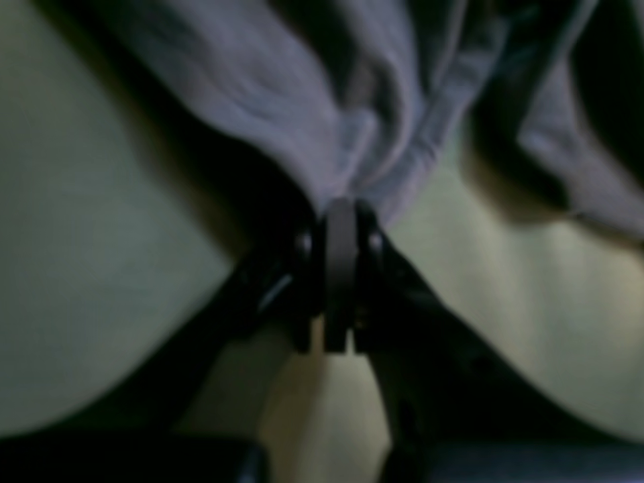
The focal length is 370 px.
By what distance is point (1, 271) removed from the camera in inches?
3.46

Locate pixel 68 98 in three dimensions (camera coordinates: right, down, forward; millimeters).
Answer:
(-67, -38, 97)

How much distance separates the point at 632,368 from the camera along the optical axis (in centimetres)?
19.4

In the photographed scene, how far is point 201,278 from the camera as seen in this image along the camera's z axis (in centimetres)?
11.3

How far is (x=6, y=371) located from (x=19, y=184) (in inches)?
1.85

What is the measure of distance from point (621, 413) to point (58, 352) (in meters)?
0.259

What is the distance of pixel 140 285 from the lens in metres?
0.105

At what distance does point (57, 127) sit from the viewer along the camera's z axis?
0.095 metres

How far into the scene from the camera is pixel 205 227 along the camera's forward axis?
0.115m

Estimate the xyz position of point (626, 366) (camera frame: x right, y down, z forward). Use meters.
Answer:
(0.166, 0.068, 0.193)

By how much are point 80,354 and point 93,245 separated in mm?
29

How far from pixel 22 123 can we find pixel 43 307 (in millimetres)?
46

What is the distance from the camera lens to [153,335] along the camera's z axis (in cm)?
10.6

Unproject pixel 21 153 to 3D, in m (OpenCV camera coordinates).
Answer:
(-0.074, -0.022, 0.090)

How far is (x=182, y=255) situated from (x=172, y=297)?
1.3 cm

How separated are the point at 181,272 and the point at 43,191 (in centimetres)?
4.0

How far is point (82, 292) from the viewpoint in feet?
0.321

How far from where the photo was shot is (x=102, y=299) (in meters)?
0.100
